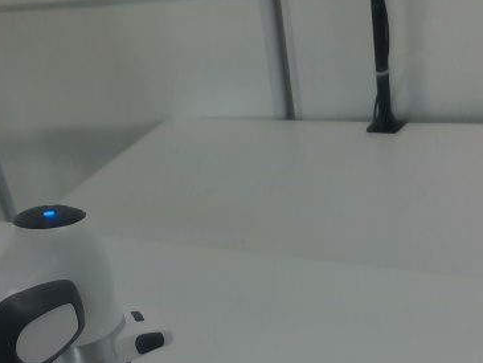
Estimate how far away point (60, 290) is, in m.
0.738
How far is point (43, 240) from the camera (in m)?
0.735
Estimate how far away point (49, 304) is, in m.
0.724
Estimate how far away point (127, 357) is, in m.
0.835
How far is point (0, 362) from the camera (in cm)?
71.0
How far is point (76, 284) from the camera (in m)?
0.762
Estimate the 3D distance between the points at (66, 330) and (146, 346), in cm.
12.0
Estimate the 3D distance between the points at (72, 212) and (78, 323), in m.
0.105
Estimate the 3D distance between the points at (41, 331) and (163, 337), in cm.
16.2
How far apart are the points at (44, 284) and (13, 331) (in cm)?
5.5
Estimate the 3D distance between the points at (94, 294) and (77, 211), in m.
0.082
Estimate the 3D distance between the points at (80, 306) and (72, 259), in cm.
4.7
